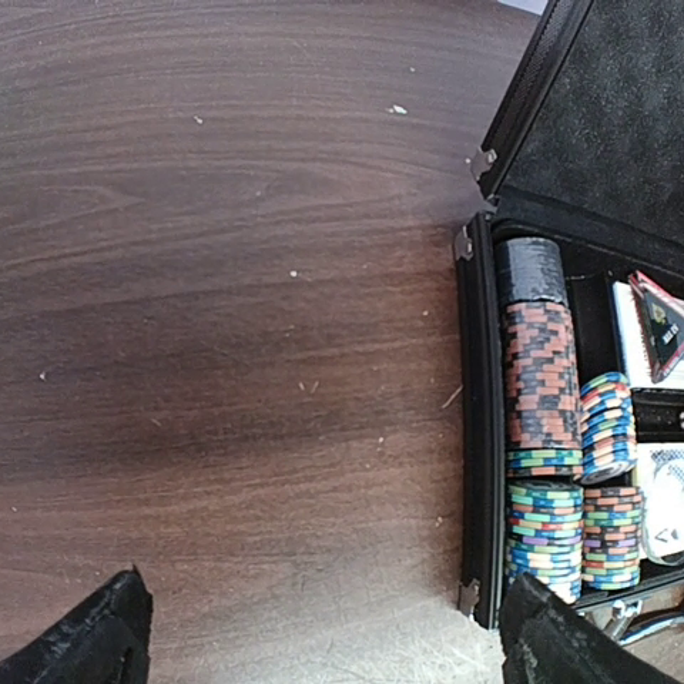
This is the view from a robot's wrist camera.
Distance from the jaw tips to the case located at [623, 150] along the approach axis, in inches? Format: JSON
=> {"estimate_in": 6.9}
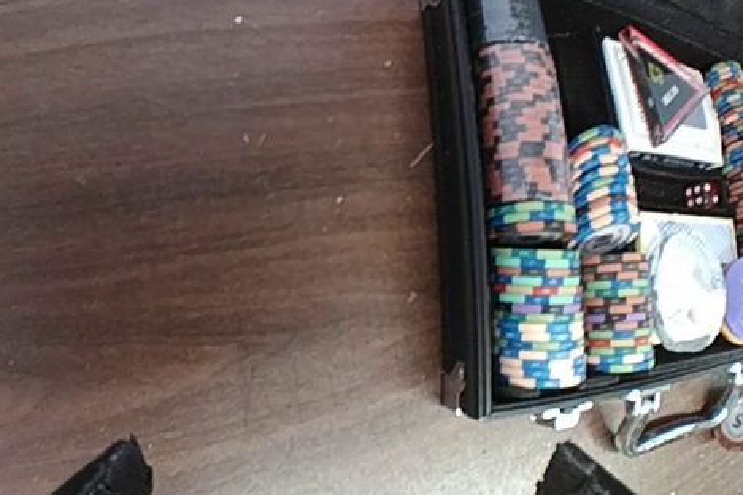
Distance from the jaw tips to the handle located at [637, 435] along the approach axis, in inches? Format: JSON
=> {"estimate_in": 3.5}
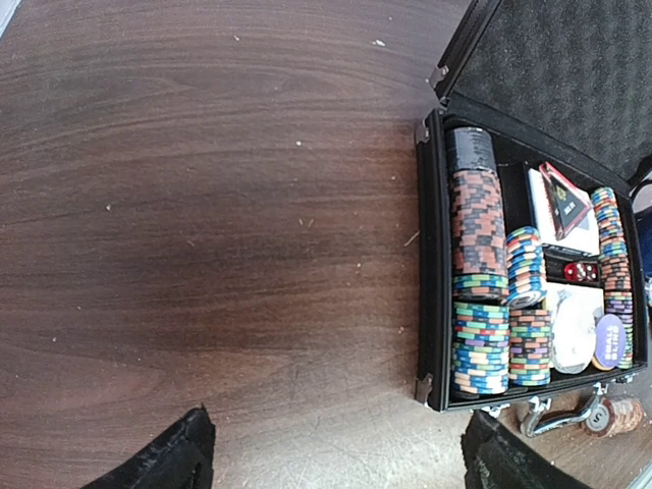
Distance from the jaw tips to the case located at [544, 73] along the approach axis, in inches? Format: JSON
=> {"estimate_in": 7.3}
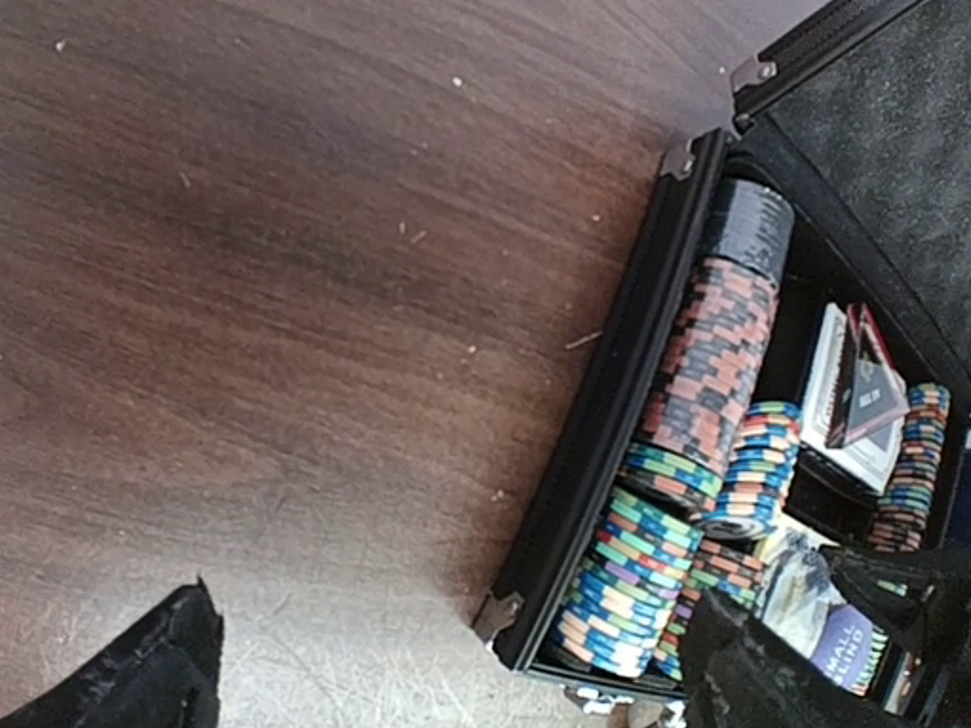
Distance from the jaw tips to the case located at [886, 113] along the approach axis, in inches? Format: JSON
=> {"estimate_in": 6.1}
